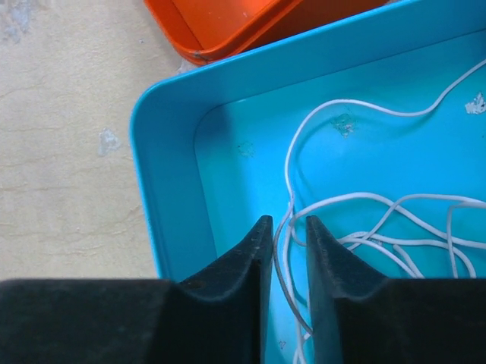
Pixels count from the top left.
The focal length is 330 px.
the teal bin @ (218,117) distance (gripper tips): 3 in
